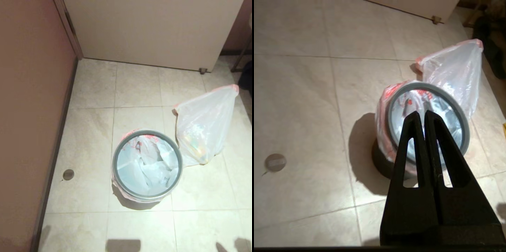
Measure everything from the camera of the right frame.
Tell me how far it is between the bin @ (465, 138) and the point at (499, 150).
A) 0.694 meters B) 0.493 meters
-> B
whats closer to the camera the point at (480, 113) or the point at (265, 225)
A) the point at (265, 225) B) the point at (480, 113)
-> A
Where along the depth axis is the bin @ (465, 138), counting from the camera?
A) 0.308 meters B) 0.438 meters C) 0.887 meters D) 0.624 meters
-> D
What's the camera's distance to the point at (356, 107)?
A) 0.470 meters B) 0.914 meters
-> B
